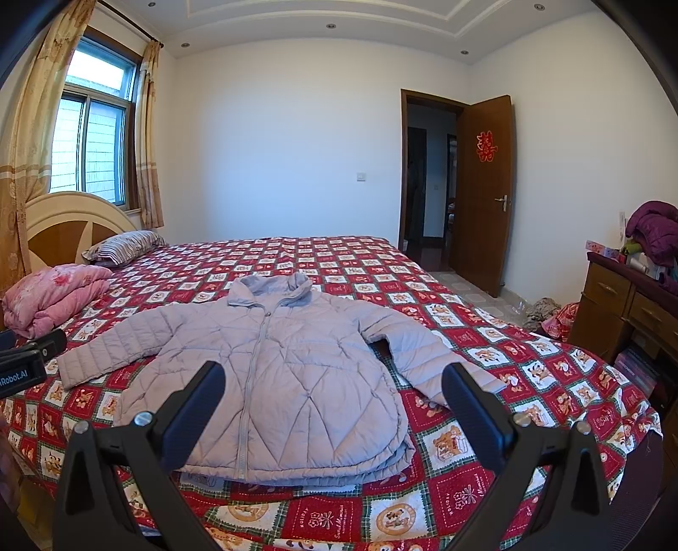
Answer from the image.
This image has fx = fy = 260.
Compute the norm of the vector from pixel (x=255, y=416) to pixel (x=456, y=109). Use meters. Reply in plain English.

A straight line from pixel (x=255, y=416) to pixel (x=456, y=109) would be 3.08 metres long.

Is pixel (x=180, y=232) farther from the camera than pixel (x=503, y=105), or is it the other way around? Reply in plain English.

Seen from the camera, of pixel (x=180, y=232) and pixel (x=503, y=105) the further one is pixel (x=180, y=232).

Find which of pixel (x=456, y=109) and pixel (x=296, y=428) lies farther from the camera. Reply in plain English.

For pixel (x=456, y=109) versus pixel (x=296, y=428), the deeper object is pixel (x=456, y=109).

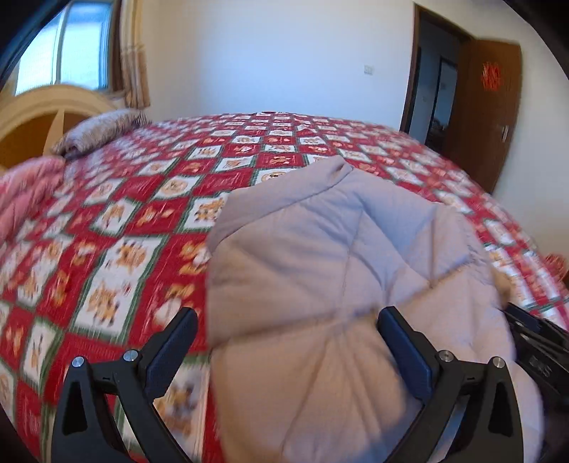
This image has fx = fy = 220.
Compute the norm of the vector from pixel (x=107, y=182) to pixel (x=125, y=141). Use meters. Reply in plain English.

A straight line from pixel (x=107, y=182) to pixel (x=125, y=141) would be 0.52 metres long.

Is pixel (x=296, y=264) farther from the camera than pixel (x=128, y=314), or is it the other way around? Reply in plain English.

Seen from the camera, of pixel (x=296, y=264) and pixel (x=128, y=314) the further one is pixel (x=128, y=314).

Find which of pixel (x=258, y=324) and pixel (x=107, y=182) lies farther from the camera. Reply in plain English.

For pixel (x=258, y=324) versus pixel (x=107, y=182), the deeper object is pixel (x=107, y=182).

